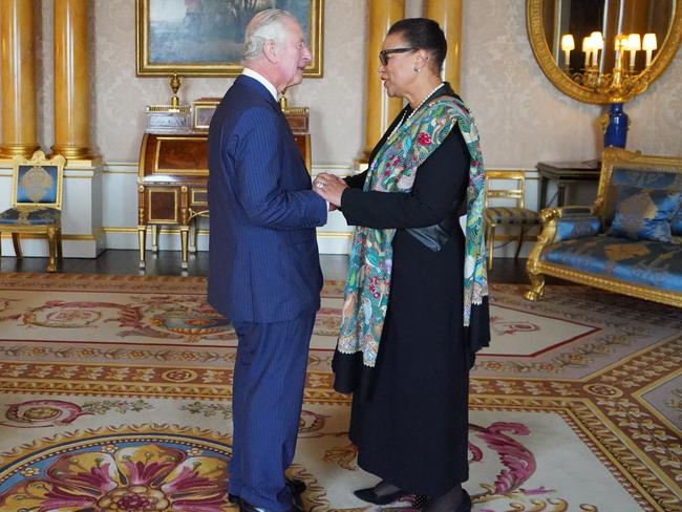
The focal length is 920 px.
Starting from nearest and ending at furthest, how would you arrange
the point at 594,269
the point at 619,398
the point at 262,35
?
1. the point at 262,35
2. the point at 619,398
3. the point at 594,269

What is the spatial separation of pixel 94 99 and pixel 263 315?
20.7 ft

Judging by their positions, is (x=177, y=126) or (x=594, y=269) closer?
(x=594, y=269)

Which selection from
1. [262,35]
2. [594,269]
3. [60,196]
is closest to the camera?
[262,35]

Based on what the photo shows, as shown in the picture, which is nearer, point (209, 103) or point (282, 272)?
point (282, 272)

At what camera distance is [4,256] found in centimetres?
817

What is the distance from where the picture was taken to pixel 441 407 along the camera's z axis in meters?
2.95

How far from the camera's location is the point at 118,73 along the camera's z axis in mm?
8461

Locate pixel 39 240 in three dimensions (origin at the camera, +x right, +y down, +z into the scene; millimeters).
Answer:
(-2685, -135, 8180)

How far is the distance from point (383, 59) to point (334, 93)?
226 inches

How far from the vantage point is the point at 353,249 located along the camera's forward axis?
3.08 metres

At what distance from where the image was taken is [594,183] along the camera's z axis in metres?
8.11

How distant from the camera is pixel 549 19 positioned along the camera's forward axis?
328 inches

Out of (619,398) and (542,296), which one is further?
(542,296)

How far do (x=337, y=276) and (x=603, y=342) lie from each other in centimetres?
250

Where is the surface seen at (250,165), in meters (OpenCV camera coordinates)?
(-0.26, -0.26, 2.63)

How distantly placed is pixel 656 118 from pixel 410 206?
642cm

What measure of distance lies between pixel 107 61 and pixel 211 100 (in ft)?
3.75

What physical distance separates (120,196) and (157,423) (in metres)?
5.00

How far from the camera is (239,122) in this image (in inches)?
104

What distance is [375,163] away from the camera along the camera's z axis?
2.96m

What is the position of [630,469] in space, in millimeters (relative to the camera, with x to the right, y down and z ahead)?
(1130, 835, 3594)

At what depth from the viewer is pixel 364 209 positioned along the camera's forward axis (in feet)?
9.24
